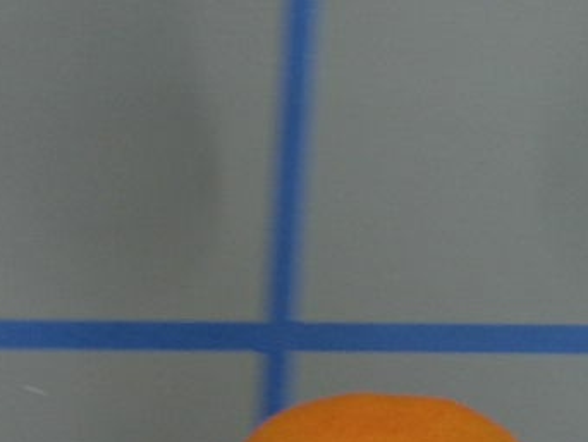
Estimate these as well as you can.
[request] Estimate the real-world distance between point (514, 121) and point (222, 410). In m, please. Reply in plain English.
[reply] Around 0.137 m.
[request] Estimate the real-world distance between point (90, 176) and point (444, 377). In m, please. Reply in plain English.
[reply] Around 0.135 m.
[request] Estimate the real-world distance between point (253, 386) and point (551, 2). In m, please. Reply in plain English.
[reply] Around 0.161 m.
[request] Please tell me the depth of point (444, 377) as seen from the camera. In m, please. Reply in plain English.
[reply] 0.272 m or so.
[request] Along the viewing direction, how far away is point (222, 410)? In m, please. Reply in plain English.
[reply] Approximately 0.272 m.
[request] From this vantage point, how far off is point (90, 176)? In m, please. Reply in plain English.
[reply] It's about 0.262 m away.
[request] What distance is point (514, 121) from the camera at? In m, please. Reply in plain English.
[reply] I'd estimate 0.263 m.
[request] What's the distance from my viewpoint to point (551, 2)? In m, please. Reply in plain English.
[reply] Somewhere near 0.259 m.
